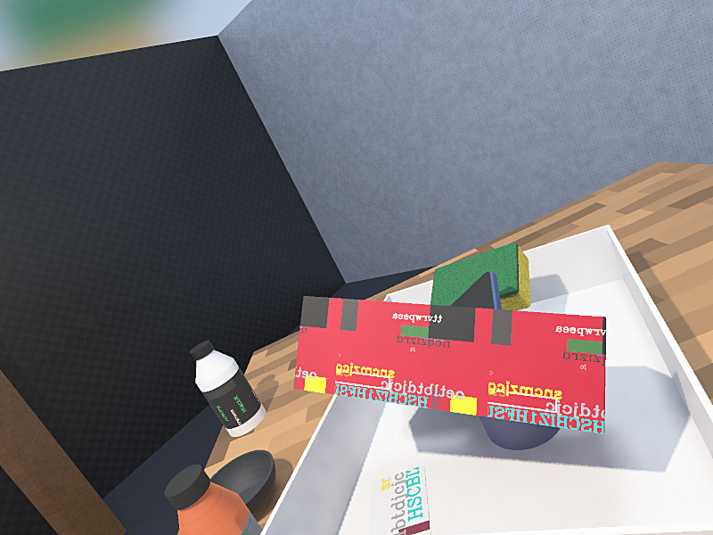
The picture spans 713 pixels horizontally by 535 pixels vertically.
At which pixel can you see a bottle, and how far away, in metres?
(226, 390), 0.628 metres

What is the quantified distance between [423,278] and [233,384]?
1.366 ft

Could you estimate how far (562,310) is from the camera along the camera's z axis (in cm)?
55.2

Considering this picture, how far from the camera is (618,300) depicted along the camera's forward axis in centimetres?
51.9

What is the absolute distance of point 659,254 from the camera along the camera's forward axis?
0.573 m

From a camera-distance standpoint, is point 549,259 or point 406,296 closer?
point 549,259

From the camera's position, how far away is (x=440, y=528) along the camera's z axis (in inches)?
13.96

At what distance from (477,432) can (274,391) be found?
1.272 ft

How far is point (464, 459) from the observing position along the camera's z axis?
1.336 feet

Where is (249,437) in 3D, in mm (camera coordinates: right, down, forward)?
(-148, 236, 629)

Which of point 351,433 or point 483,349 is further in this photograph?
point 351,433

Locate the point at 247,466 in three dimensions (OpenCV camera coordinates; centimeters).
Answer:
(-12.7, 23.2, 52.8)

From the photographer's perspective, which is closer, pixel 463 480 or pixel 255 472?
pixel 463 480

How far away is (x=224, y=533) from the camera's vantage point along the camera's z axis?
0.329m

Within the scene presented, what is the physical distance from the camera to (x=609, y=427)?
1.206 feet

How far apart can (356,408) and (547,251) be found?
12.06 inches

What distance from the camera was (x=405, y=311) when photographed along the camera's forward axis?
12.61 inches

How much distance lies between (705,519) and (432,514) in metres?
0.184

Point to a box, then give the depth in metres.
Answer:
[457, 359], 0.304 metres
